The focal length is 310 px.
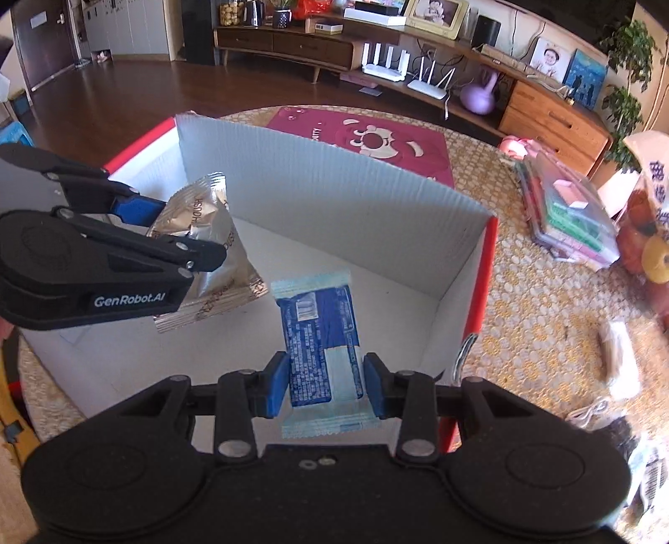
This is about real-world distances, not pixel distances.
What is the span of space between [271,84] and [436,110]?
1015 mm

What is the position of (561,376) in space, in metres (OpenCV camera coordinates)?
(0.229, 0.088, 0.233)

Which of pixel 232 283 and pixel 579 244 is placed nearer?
pixel 232 283

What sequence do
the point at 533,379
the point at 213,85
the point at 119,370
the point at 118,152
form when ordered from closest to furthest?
the point at 119,370
the point at 533,379
the point at 118,152
the point at 213,85

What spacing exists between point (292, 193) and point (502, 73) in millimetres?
1498

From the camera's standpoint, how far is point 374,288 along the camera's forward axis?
10.55 inches

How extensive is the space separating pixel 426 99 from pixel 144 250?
166.0 centimetres

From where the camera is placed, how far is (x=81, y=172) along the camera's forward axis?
0.407 feet

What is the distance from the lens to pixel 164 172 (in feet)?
0.824

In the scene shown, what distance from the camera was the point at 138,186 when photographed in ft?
0.740

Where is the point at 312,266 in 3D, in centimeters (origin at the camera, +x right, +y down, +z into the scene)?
(-1.4, -1.7, 27.6)

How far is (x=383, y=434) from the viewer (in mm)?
192

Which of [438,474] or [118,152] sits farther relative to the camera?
[118,152]

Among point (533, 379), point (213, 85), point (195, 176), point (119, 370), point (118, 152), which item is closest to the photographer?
point (119, 370)

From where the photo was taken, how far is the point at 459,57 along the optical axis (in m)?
1.251

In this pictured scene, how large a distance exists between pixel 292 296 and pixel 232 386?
94mm

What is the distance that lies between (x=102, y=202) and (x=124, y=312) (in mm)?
93

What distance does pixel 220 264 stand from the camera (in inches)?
7.47

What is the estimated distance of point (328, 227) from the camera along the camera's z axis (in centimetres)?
25.9

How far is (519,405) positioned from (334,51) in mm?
1863

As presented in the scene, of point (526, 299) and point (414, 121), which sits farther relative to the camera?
point (414, 121)

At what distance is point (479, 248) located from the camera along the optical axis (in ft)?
0.594

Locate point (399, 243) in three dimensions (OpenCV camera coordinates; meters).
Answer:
(0.056, -0.033, 0.238)
